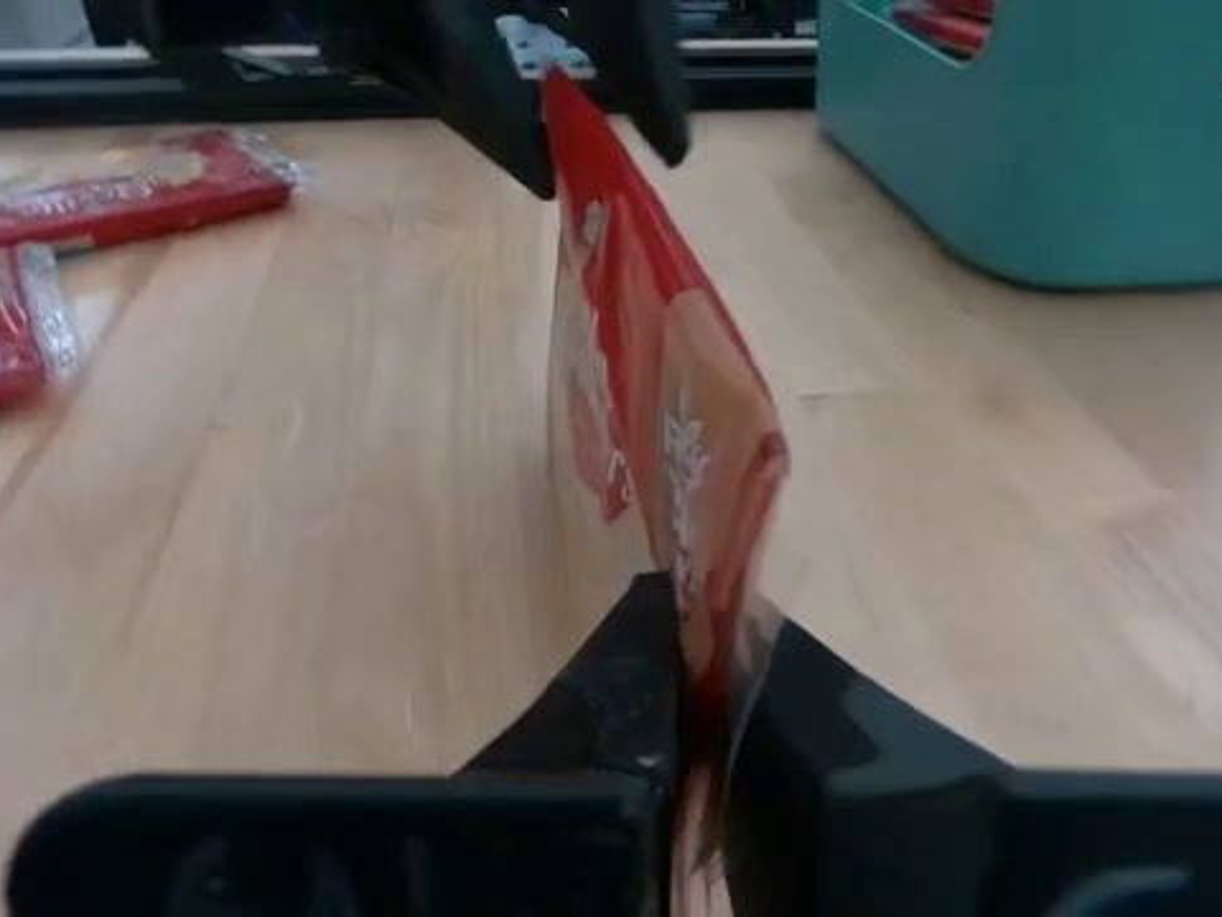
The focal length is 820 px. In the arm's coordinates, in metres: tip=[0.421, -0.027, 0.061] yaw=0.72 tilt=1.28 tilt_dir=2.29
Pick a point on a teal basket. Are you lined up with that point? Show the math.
Teal basket: at (1078, 154)
Where the gripper would land, going straight down: (650, 867)
Offset right in the image ~ 0.159 m
Offset up in the image ~ 0.219 m
Image right, in the arm's axes = (cos(yaw), sin(yaw)) = (cos(0.72), sin(0.72)) = (0.752, 0.659)
Image up, in the arm's axes = (-sin(yaw), cos(yaw)) = (-0.659, 0.752)
Move = offset right * image right + offset up * image up = 0.159 * (0.752, 0.659) + 0.219 * (-0.659, 0.752) = (-0.025, 0.269) m
Target = tip + move = (0.421, -0.027) + (-0.025, 0.269) = (0.396, 0.242) m
Length of the move = sqrt((-0.025)**2 + 0.269**2) = 0.270 m
Lined up (within 0.02 m)? 0.270 >= 0.02, so no
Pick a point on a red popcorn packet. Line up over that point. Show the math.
Red popcorn packet: at (166, 187)
Where the gripper would land, going straight down: (650, 867)
Offset right in the image ~ -0.205 m
Offset up in the image ~ 0.290 m
Image right, in the arm's axes = (cos(yaw), sin(yaw)) = (cos(0.72), sin(0.72)) = (0.752, 0.659)
Image up, in the arm's axes = (-sin(yaw), cos(yaw)) = (-0.659, 0.752)
Move = offset right * image right + offset up * image up = -0.205 * (0.752, 0.659) + 0.290 * (-0.659, 0.752) = (-0.345, 0.083) m
Target = tip + move = (0.421, -0.027) + (-0.345, 0.083) = (0.076, 0.056) m
Length of the move = sqrt((-0.345)**2 + 0.083**2) = 0.355 m
Already lined up (within 0.02 m)? 0.355 >= 0.02, so no
